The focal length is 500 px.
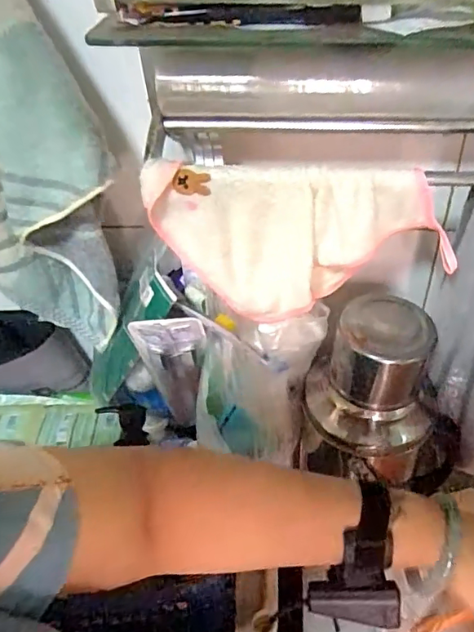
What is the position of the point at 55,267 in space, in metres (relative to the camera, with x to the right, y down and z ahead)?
(-0.175, -0.048, 0.526)

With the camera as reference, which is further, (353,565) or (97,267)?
(97,267)

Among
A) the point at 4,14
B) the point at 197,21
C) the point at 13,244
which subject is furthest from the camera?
the point at 13,244

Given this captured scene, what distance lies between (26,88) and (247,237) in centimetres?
20.1

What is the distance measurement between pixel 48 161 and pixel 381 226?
0.279 metres

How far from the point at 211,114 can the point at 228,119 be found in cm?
1.4

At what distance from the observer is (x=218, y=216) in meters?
0.420

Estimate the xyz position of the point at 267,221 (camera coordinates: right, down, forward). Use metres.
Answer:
(0.028, -0.078, 0.419)

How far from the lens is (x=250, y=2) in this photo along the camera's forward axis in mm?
320

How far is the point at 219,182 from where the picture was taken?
1.323ft

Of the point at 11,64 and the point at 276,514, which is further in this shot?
the point at 11,64

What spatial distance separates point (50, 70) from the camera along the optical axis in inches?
16.24

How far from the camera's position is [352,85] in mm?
415

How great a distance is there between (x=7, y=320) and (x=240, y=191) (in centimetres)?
41.9

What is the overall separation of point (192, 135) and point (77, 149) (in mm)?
95

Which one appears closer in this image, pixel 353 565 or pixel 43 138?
pixel 353 565

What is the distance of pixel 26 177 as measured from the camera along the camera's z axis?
1.482 ft

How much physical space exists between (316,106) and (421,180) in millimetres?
112

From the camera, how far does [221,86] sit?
42.5 centimetres

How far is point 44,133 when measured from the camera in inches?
16.67

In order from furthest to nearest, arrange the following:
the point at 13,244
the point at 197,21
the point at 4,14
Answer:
the point at 13,244, the point at 4,14, the point at 197,21

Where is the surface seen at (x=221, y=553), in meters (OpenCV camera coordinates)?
(-0.008, 0.166, 0.353)

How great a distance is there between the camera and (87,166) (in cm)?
43.9
